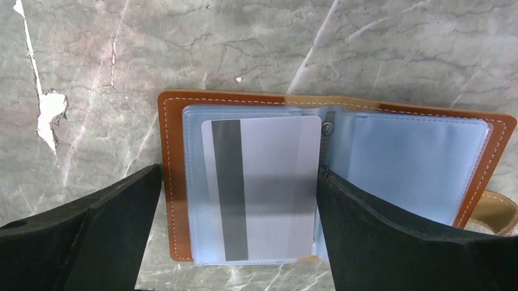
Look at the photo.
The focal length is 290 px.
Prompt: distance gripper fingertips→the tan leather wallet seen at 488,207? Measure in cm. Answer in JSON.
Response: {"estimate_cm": 14.4}

